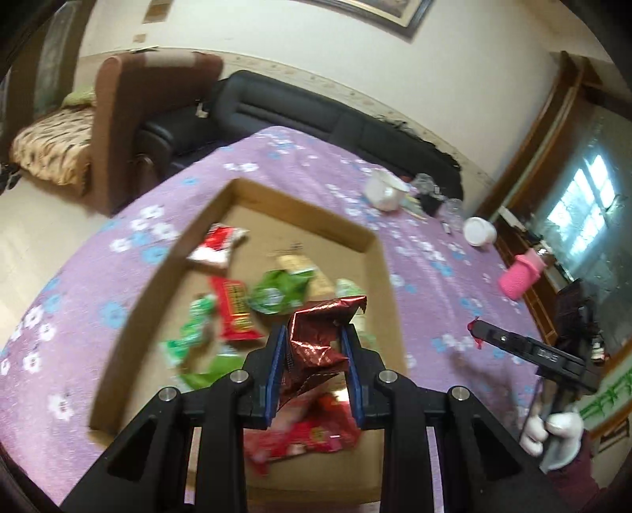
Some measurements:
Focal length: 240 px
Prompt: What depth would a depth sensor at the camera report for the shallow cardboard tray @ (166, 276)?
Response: 6.5 inches.

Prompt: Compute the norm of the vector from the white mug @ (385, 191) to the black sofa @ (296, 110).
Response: 47.0 inches.

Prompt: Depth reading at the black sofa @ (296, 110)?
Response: 49.9 inches.

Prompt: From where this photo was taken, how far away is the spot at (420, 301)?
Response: 12.6 inches.

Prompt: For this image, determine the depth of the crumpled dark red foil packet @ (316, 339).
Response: 4.4 inches.

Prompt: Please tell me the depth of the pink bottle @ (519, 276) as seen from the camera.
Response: 18.1 inches.

